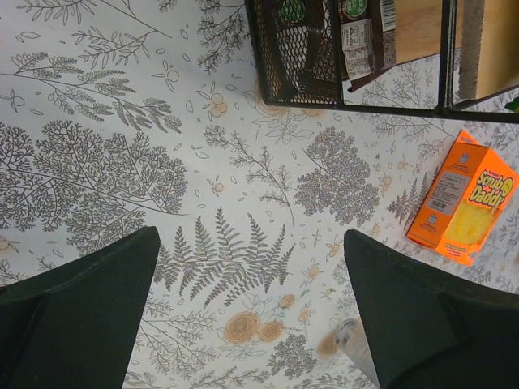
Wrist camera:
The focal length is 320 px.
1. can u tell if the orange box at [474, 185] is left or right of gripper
right
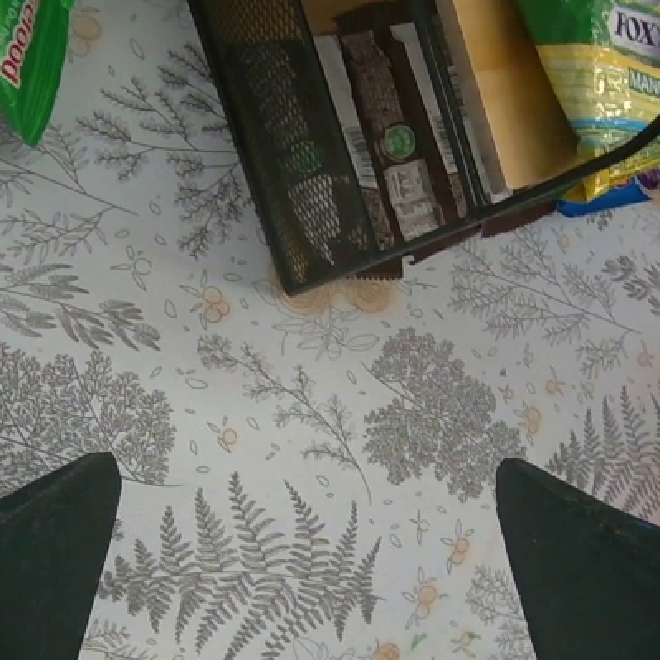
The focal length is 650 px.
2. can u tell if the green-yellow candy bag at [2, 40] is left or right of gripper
left
